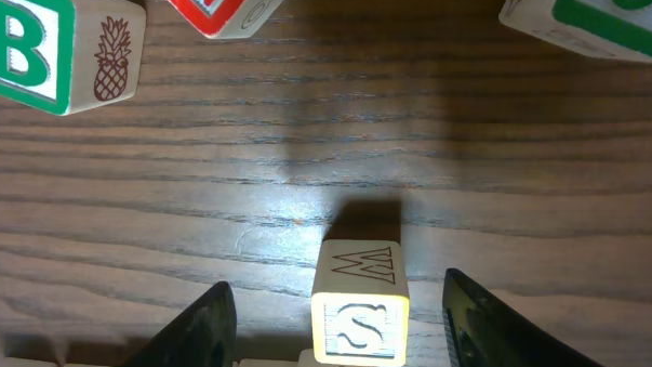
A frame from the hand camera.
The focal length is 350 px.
Point 11,257 has a depth from the camera of 6.0 inches.
The distance separating point 11,257 and point 402,22 is roughly 7.3 inches.
Relative to the camera, point 193,322 sits at a depth of 2.9 inches.
Of point 402,22 and point 290,196, the camera is closer to point 402,22.
The distance from point 549,143 to point 308,76 is 3.2 inches.
The estimated distance from point 116,1 to point 290,196 is 3.1 inches.
Point 549,143 is at a depth of 4.4 inches.
